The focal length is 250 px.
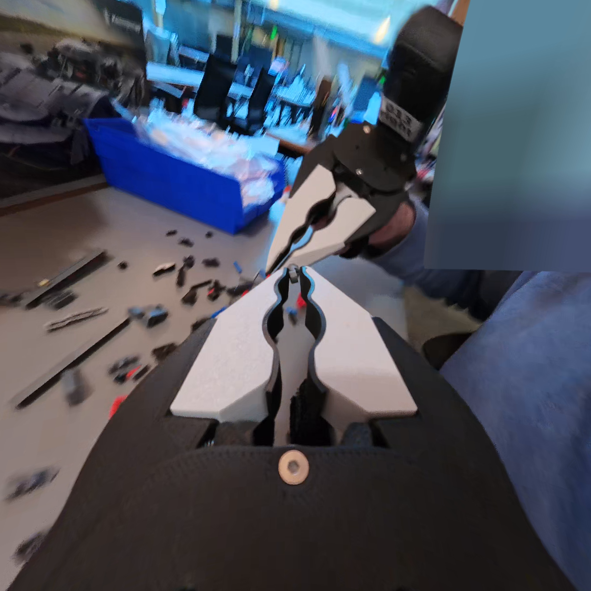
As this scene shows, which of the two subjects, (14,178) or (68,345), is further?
(14,178)

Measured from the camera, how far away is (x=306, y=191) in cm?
20.7

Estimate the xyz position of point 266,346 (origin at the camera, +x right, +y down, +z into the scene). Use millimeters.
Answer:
(-10, 17, 82)

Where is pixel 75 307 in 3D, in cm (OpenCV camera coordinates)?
(-23.1, 1.2, 26.1)

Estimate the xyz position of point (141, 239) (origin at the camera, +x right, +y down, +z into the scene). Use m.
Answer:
(-0.231, -0.084, 0.373)

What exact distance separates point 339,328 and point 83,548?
7.6 centimetres

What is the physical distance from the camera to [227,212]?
420mm

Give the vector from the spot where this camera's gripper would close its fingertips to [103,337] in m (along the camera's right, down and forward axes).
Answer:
(-0.183, 0.055, 0.084)

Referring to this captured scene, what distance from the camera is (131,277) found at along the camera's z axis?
312mm

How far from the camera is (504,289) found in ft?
1.085

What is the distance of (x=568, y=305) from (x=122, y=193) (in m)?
0.635

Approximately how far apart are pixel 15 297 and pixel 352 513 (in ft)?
1.156

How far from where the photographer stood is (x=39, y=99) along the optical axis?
14.13 inches

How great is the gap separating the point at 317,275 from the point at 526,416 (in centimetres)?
20.1

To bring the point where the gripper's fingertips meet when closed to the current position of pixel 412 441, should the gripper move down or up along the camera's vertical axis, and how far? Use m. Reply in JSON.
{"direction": "down", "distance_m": 0.049}

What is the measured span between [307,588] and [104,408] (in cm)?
23.1

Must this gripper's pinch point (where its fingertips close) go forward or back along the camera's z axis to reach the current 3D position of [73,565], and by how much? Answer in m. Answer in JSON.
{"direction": "back", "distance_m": 0.114}

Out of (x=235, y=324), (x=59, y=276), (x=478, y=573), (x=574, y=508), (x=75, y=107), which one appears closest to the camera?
(x=478, y=573)

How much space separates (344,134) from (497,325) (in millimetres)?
237

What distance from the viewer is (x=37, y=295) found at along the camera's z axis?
249 mm

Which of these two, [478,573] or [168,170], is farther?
[168,170]

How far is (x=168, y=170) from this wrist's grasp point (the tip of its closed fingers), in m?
0.376

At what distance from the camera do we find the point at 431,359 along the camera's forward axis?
0.351 m

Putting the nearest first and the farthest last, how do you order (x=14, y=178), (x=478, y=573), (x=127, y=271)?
(x=478, y=573)
(x=127, y=271)
(x=14, y=178)

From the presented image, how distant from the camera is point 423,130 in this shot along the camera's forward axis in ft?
0.614

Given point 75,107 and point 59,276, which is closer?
point 59,276

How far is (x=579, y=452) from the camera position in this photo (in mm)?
155
